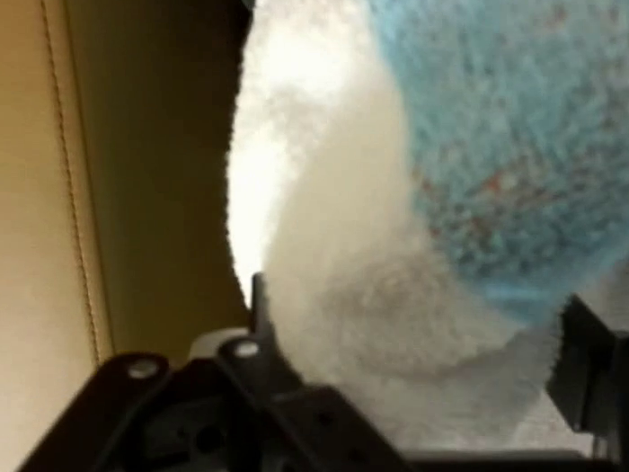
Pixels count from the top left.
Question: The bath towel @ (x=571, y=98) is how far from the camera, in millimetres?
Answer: Its depth is about 93 mm.

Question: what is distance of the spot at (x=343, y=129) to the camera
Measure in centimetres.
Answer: Approximately 11.3 cm.

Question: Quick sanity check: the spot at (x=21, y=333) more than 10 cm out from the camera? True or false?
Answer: True

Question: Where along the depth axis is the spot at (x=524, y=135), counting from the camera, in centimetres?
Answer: I'd say 9.6 cm.

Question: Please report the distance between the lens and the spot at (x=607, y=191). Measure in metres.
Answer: Roughly 0.097 m from the viewpoint.

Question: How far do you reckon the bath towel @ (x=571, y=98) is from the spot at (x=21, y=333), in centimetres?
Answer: I'd say 25.4 cm.

